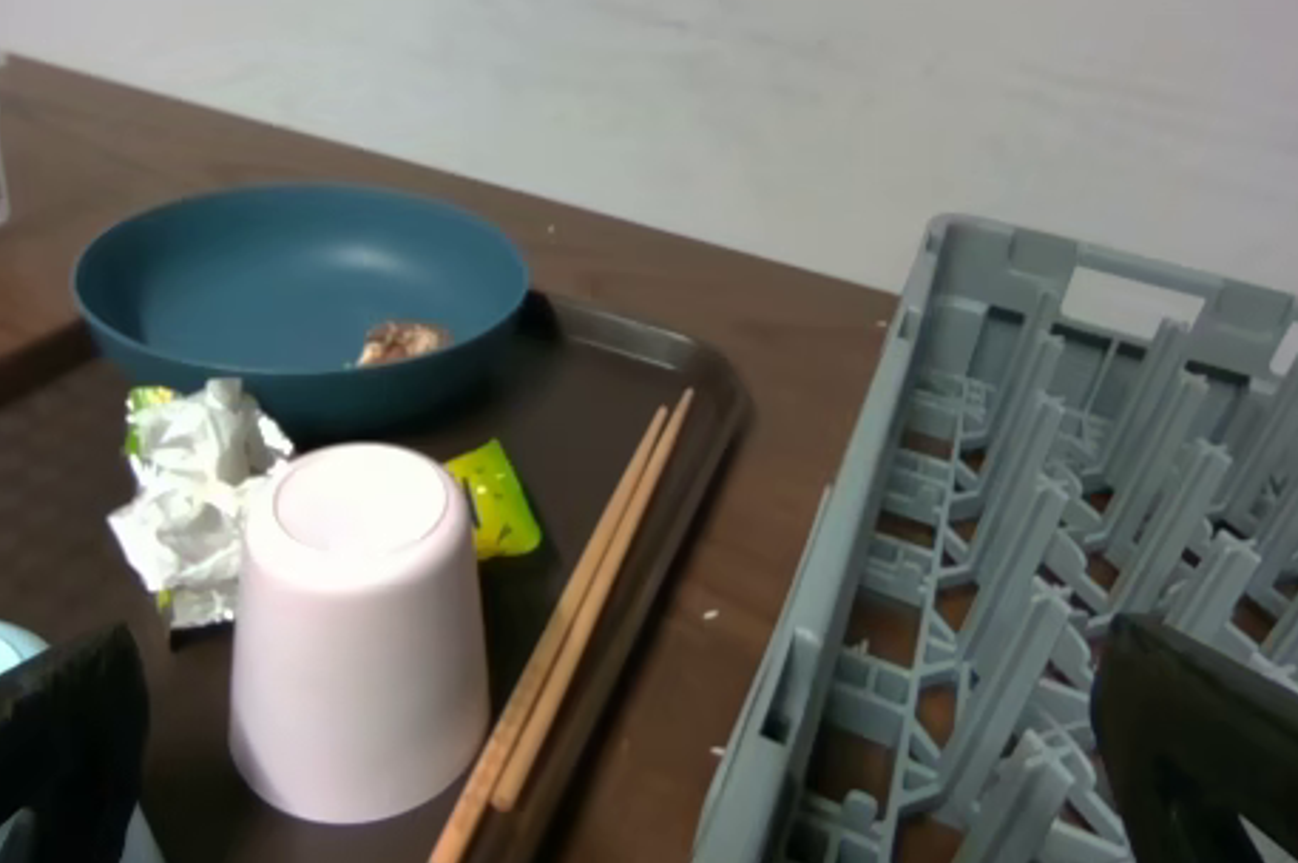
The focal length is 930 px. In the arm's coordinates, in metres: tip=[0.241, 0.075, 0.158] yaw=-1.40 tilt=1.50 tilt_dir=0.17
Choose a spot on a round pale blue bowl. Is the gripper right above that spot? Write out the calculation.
Round pale blue bowl: at (242, 282)
Spot straight below the gripper: below the picture
Offset right in the picture ≈ -0.190 m
Offset up in the picture ≈ 0.367 m
Picture right, in the arm's axes = (cos(yaw), sin(yaw)) = (cos(-1.40), sin(-1.40)) = (0.170, -0.985)
Picture up, in the arm's axes = (-sin(yaw), cos(yaw)) = (0.985, 0.170)
Move = offset right × picture right + offset up × picture up = -0.190 × (0.170, -0.985) + 0.367 × (0.985, 0.170) = (0.329, 0.250) m
Target = tip + move = (0.241, 0.075) + (0.329, 0.250) = (0.570, 0.325) m
Length of the move = √(0.329² + 0.250²) = 0.413 m
Lined up (within 0.02 m)? 0.413 ≥ 0.02, so no
